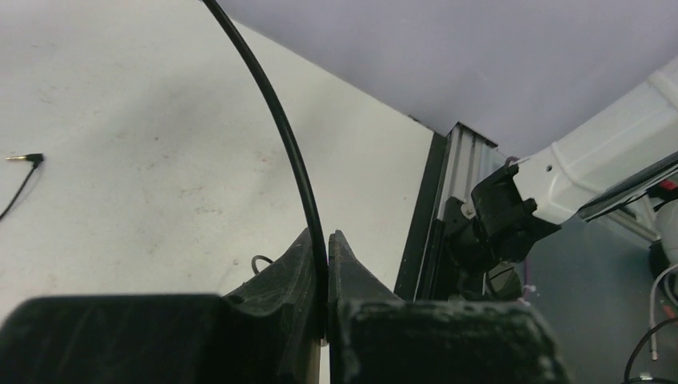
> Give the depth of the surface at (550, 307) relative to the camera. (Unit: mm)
approximately 492 mm
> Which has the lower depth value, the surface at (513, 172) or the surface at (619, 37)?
the surface at (513, 172)
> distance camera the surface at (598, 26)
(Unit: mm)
approximately 498 mm
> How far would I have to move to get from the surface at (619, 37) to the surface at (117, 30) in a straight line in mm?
approximately 730 mm
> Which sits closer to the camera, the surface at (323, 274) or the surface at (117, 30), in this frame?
the surface at (323, 274)
